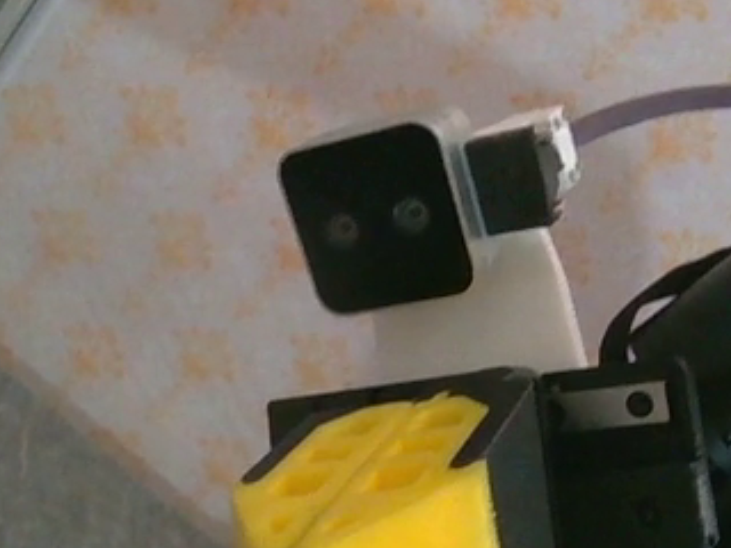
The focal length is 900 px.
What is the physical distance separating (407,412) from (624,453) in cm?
5.3

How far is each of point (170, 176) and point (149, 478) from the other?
0.832ft

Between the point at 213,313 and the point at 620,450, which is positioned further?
the point at 213,313

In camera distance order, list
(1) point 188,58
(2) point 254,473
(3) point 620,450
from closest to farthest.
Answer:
(2) point 254,473 → (3) point 620,450 → (1) point 188,58

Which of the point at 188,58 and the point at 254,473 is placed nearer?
the point at 254,473

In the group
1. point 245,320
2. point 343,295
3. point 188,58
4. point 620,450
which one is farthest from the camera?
point 245,320

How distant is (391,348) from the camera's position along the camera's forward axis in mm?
222

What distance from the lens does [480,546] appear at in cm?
13.9

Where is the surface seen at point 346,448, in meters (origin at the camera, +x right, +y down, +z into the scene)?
(-0.003, 0.033, 0.170)

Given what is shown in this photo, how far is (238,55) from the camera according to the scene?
647mm

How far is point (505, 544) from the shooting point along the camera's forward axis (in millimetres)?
144

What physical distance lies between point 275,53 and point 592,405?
494 millimetres

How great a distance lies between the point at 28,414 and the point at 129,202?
17.5 cm

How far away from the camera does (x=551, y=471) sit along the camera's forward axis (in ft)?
0.629

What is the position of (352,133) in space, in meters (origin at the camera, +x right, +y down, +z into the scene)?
(-0.003, -0.032, 0.205)

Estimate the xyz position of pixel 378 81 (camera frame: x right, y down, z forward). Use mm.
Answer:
(10, -134, 633)

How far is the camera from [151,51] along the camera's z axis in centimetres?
65.8

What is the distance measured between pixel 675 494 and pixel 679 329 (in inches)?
3.31

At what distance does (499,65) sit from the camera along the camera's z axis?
0.613 metres

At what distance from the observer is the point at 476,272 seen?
206 mm

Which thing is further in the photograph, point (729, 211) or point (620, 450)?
point (729, 211)

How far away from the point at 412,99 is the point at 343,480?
505mm

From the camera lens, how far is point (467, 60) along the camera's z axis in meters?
0.617
